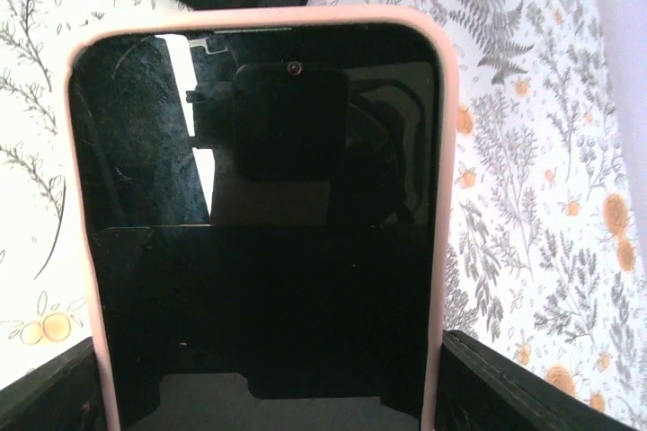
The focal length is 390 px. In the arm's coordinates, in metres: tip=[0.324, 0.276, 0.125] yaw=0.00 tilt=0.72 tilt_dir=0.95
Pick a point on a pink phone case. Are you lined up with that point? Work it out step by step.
Pink phone case: at (108, 24)
Where the gripper would land, going straight down: (275, 356)
Gap right in the image ≈ -0.042 m
Gap up in the image ≈ 0.064 m
Image right, in the arm's axes = (cos(yaw), sin(yaw)) = (cos(0.00), sin(0.00)) = (1.000, 0.000)
Image up, in the arm's axes = (-sin(yaw), cos(yaw)) = (0.000, 1.000)
Move = gap right * image right + gap up * image up = -0.042 * (1.000, 0.000) + 0.064 * (0.000, 1.000) = (-0.042, 0.064) m
Target = tip + move = (0.324, 0.276) + (-0.042, 0.064) = (0.282, 0.340) m
Length of the move = sqrt((-0.042)^2 + 0.064^2) = 0.077 m
Lined up (within 0.02 m)? 0.077 >= 0.02, so no
